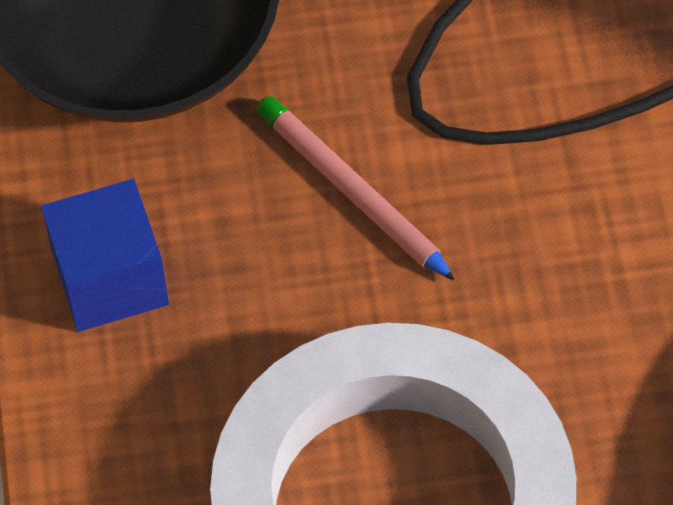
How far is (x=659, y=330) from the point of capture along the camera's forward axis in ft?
2.851

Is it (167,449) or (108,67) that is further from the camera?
(108,67)

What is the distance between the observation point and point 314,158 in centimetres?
89.8

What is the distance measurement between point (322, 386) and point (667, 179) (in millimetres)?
150

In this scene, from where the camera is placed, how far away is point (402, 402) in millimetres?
852

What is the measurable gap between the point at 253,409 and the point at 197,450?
1.22 inches

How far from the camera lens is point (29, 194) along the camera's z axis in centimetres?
90.1

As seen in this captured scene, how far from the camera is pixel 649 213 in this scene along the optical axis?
2.926ft

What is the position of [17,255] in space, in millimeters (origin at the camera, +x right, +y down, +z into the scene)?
(-108, 1, 889)

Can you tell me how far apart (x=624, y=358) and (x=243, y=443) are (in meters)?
0.132

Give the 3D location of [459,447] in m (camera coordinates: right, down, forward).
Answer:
(0.040, 0.063, 0.849)

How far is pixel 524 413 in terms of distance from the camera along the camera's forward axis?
0.828 m

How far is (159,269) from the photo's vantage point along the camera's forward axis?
85.7 centimetres

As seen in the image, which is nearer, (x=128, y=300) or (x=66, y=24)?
(x=128, y=300)

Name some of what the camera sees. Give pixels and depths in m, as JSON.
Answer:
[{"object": "pen", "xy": [352, 186], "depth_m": 0.891}]

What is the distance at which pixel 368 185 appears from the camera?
2.926 ft

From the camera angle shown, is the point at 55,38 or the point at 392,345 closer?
the point at 392,345

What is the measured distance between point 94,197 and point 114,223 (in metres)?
0.012
